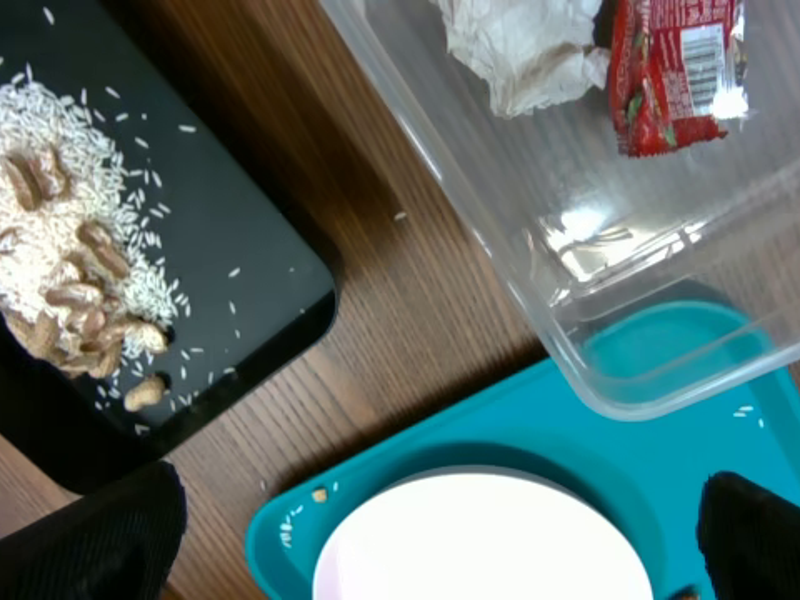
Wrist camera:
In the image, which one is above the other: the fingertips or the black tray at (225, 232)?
The black tray at (225, 232)

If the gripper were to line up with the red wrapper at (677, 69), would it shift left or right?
Right

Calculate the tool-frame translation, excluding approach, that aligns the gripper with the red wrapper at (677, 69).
Right by 3.5 inches, up by 2.4 inches

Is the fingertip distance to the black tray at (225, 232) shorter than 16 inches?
Yes

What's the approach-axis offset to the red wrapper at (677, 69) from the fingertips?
Around 5.9 inches

